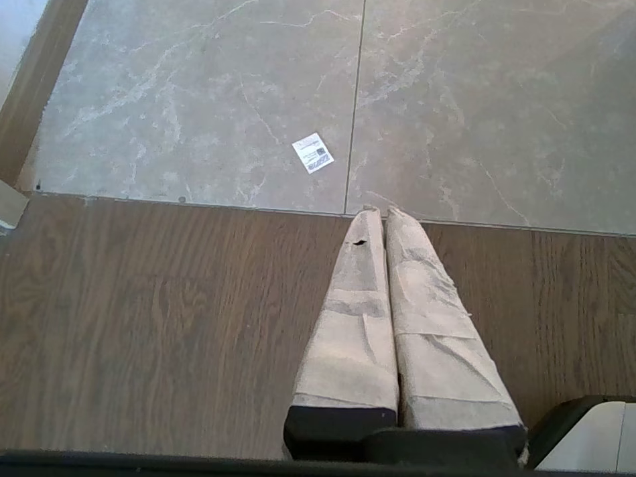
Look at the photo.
the point at (x=25, y=319) camera distance = 72 cm.
the small white scrap at (x=313, y=153) camera range = 80 cm.
the point at (x=158, y=151)/the point at (x=530, y=365) farther from lens = The point at (x=158, y=151).
Euclidean distance the point at (x=158, y=151) to the point at (x=203, y=20) = 33 cm.
further back: the point at (x=517, y=149) or the point at (x=203, y=20) = The point at (x=203, y=20).
